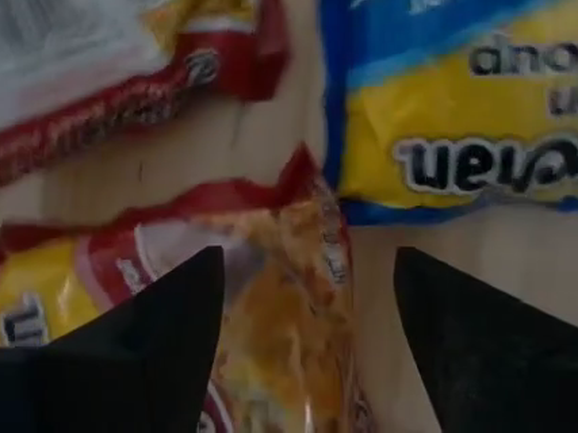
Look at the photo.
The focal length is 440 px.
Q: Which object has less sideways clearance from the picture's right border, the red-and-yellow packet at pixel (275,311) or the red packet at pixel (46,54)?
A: the red-and-yellow packet
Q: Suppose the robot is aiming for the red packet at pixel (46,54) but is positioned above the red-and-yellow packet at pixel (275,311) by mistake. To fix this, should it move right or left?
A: left
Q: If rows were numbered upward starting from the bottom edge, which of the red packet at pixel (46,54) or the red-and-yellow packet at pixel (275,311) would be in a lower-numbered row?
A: the red-and-yellow packet
